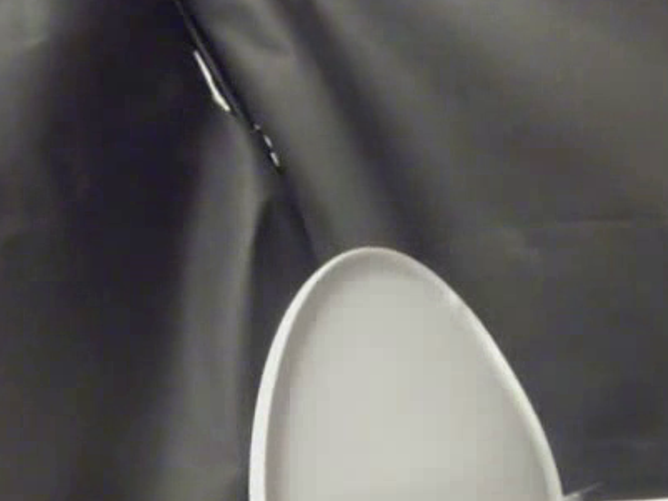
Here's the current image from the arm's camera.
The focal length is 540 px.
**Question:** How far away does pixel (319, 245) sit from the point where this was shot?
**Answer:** Its depth is about 50.9 cm.

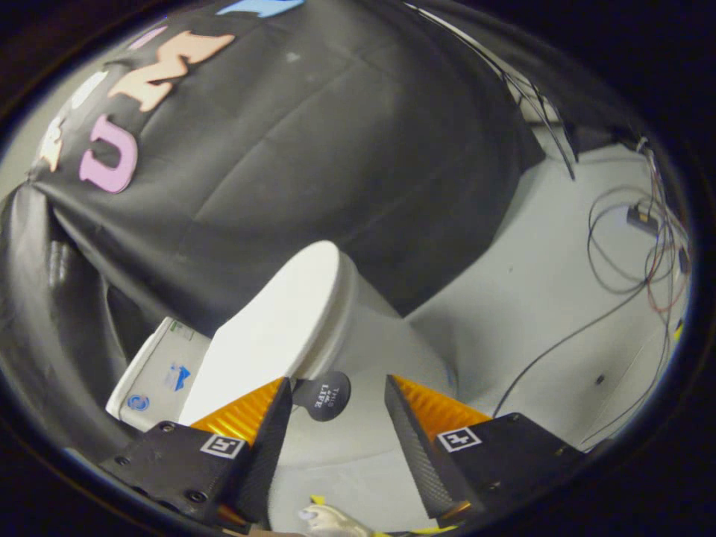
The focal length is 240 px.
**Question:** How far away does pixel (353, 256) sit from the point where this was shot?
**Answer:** Its depth is about 52.5 cm.

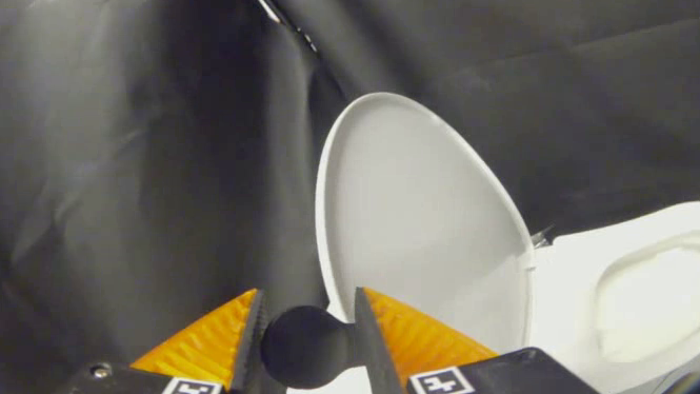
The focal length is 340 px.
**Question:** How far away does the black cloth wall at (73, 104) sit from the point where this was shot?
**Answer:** Its depth is about 23.7 cm.

